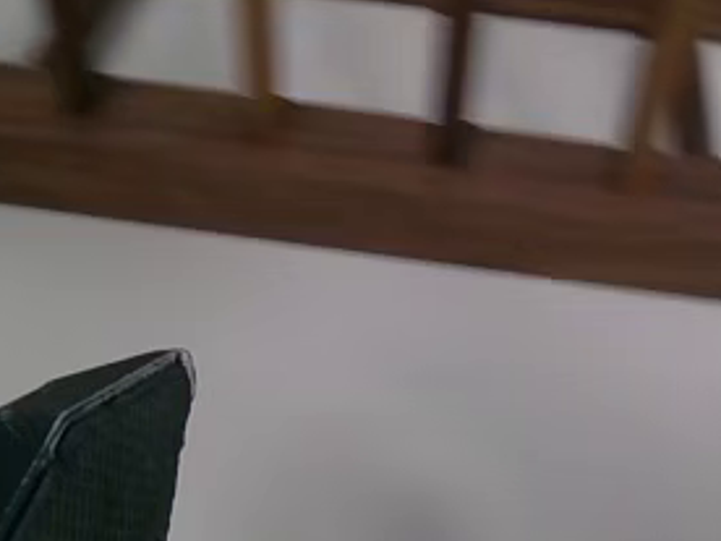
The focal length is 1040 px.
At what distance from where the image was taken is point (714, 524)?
15.8 centimetres

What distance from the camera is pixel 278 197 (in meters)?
0.21

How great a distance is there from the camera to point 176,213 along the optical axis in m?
0.21

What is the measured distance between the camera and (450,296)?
202mm

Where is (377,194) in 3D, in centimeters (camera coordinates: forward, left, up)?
(20.4, -0.4, 1.5)

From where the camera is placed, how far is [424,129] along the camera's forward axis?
0.694 ft

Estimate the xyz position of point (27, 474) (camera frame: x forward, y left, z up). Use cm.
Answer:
(7.1, 2.2, -1.4)

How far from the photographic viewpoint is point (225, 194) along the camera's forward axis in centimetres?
21.0

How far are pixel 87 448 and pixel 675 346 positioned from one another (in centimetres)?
13.8

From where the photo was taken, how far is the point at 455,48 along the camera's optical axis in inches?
7.42

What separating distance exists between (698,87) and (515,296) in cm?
9.2

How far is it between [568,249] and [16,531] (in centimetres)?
14.7

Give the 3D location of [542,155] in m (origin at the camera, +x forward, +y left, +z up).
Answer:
(0.204, -0.036, 0.023)

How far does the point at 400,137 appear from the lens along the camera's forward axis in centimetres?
21.0

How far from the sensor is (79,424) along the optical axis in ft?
0.25

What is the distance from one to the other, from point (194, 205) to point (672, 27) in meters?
0.10
